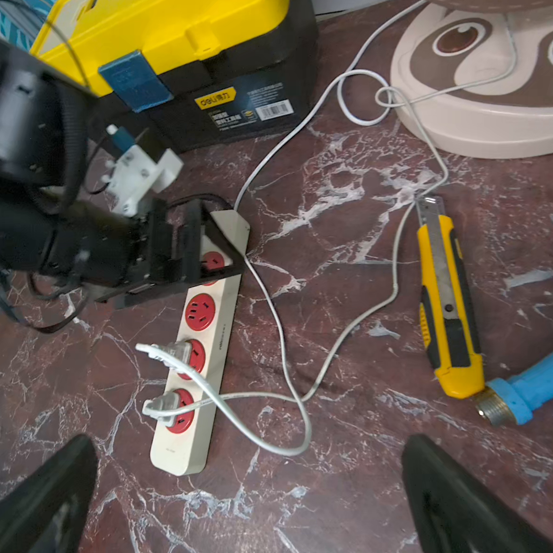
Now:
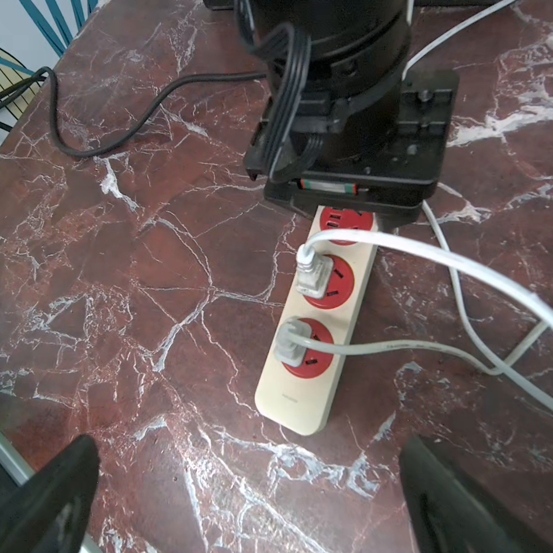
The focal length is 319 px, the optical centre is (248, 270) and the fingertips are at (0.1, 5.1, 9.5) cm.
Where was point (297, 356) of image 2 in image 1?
[169, 419]
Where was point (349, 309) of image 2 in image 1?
[203, 377]
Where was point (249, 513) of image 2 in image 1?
out of view
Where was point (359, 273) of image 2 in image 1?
[208, 349]
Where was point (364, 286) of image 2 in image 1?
[218, 357]
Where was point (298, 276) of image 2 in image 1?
[169, 365]
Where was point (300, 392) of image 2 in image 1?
[176, 445]
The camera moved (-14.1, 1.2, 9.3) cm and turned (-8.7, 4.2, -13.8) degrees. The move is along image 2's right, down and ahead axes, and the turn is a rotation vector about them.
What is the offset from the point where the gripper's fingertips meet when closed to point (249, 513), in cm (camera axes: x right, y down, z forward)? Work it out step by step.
Same point in image 1: out of view, so can't triangulate
Depth: about 22.0 cm
Right of the camera: about 0.0 cm
Down from the camera: about 15.7 cm
Offset = (right, down, depth) - fingertips = (0.0, 15.7, 22.0) - (0.1, 5.1, 9.5) = (-0.1, 10.6, 12.5) cm
If I closed now, would that point be between the fingertips? no
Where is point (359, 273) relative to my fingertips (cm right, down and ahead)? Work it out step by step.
Same point in image 1: (208, 349)
Lens distortion: small
Without the rotation = (208, 349) rotated by (8.7, -4.2, 13.8) degrees = (174, 286)
Parallax in x = 174 - 359 = -185 px
Pixels from centre = 174 - 248 = -74 px
Depth = (focal length * move right - pixels from centre * move ahead) / parallax = (319 * (-14.1) - (-74) * 9.3) / (-185) = (-4497.9 - (-688.2)) / (-185) = -3809.7 / (-185) = 20.6 cm
Right of the camera = (x - centre x) * depth / focal length = (359 - 248) * 20.6 / 319 = 7.2 cm
Down from the camera = (y - centre y) * depth / focal length = (273 - 270) * 20.6 / 319 = 0.2 cm
Offset = (right, down, depth) - fingertips = (7.2, 0.2, 20.6) - (0.1, 5.1, 9.5) = (7.1, -4.9, 11.1) cm
If I closed now, would that point be between the fingertips? no
